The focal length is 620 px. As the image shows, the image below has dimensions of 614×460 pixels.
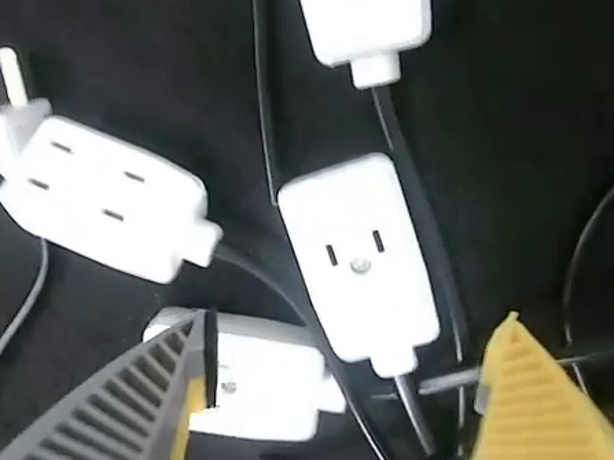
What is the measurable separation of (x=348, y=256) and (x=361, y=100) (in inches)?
1.65

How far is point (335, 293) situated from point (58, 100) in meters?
0.10

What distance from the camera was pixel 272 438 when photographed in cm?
17.5

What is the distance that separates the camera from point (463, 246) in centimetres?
17.2

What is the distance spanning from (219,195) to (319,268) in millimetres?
38

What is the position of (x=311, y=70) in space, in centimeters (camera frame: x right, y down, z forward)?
(0.1, -4.2, 16.7)

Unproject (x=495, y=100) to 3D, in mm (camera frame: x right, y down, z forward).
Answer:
(47, -33, 164)

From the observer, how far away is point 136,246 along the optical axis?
159 mm

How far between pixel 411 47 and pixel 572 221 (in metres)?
0.06

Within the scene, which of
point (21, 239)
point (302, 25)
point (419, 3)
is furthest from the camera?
point (21, 239)

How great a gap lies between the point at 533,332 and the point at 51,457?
0.13 m

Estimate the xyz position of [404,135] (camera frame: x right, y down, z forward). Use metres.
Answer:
(0.025, -0.025, 0.168)

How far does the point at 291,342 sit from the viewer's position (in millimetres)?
169

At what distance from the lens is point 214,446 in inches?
7.50

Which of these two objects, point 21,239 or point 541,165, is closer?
point 541,165

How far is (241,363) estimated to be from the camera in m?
0.17

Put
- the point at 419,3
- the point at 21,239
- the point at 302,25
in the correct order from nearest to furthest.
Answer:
1. the point at 419,3
2. the point at 302,25
3. the point at 21,239

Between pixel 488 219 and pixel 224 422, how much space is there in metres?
0.09

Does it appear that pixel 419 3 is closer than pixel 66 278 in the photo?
Yes

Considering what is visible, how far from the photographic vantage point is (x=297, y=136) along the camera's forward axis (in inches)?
6.72

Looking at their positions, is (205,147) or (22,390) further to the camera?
(22,390)

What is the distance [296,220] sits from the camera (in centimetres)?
15.7

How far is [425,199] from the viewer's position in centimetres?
17.0
